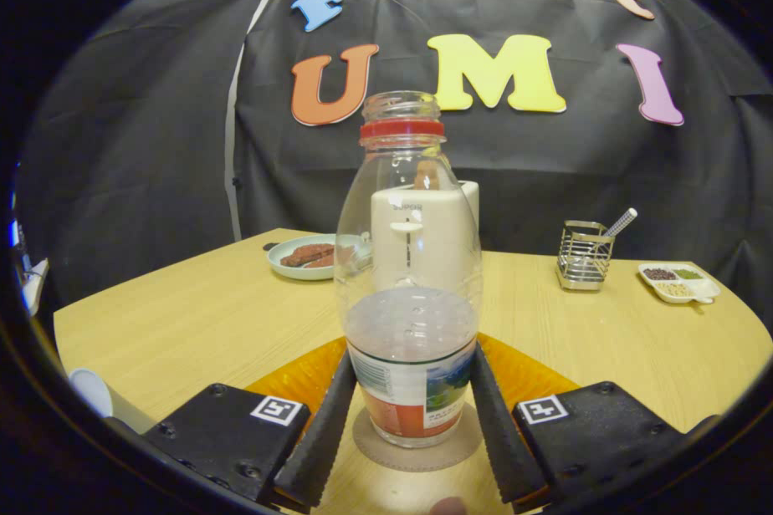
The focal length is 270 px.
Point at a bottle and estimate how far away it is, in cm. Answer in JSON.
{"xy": [408, 247], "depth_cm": 9.2}
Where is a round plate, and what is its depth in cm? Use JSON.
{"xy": [300, 272], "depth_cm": 40.4}
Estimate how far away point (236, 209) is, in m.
0.910
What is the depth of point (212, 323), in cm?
28.8
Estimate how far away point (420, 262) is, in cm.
9.3
